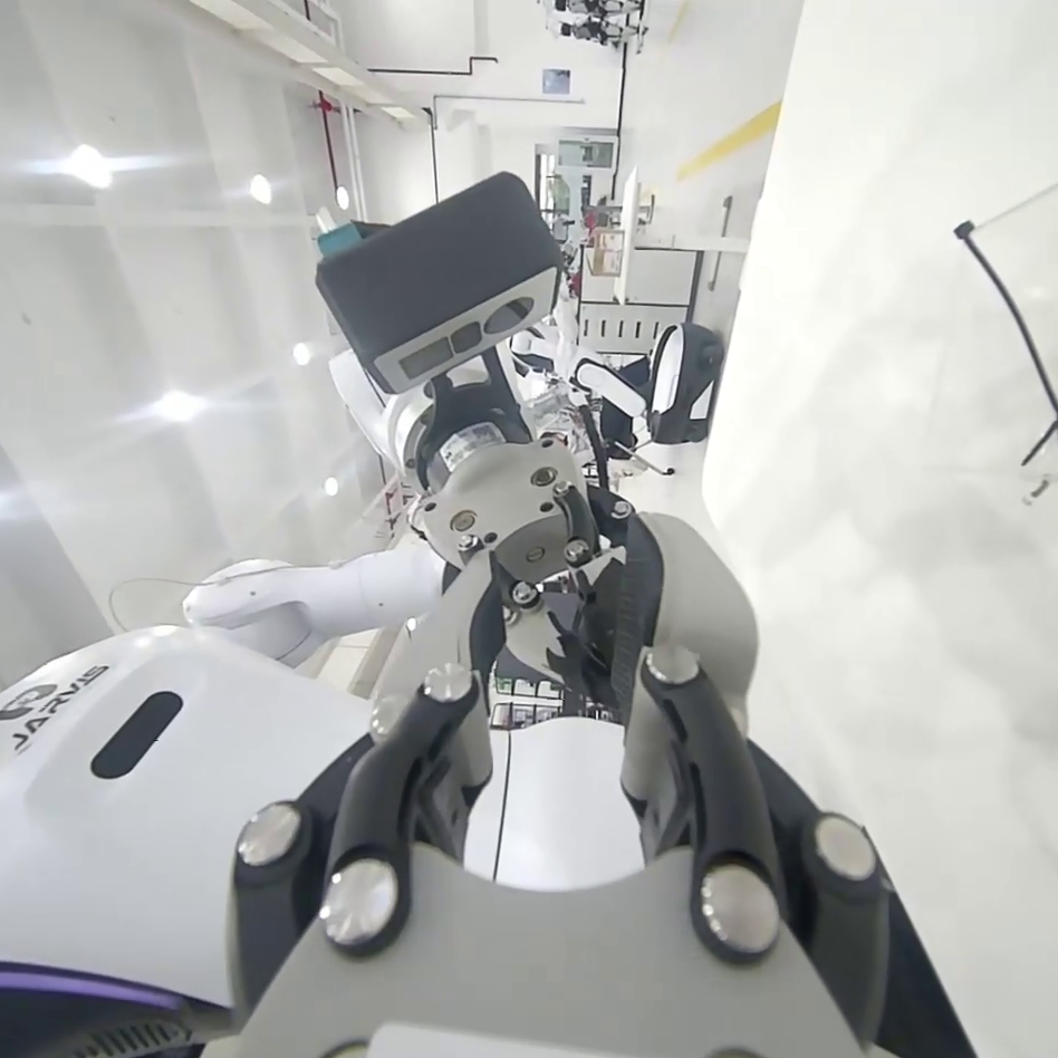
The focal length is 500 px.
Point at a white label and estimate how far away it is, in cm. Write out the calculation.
Position in the image: (463, 443)
Edge pixels: (443, 458), (496, 427)
Span in the image = sqrt((496 - 443)^2 + (458 - 427)^2) = 61 px
True span: about 2.9 cm
Distance = focal length * true span / span in the image = 500 * 2.9 / 61 = 23.8 cm
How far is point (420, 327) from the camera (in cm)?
13.6
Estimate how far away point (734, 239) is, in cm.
255.3
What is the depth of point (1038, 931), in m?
0.184
